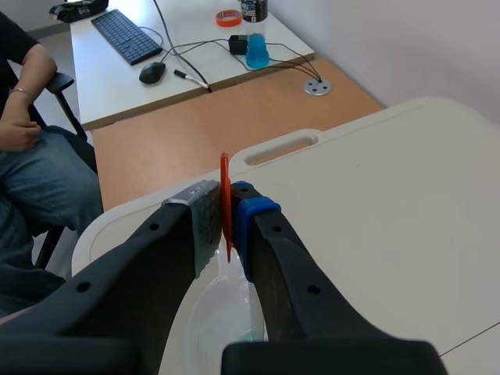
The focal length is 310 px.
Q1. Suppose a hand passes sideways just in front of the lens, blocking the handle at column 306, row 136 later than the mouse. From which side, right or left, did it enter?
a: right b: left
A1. b

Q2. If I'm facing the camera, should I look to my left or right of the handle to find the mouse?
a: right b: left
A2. a

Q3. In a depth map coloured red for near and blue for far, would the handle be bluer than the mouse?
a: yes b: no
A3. b

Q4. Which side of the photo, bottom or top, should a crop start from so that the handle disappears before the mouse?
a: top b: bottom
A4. b

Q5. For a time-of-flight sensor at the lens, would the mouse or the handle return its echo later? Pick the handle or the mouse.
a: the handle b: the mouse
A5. b

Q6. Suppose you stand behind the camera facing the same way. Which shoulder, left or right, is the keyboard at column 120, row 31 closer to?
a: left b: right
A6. a

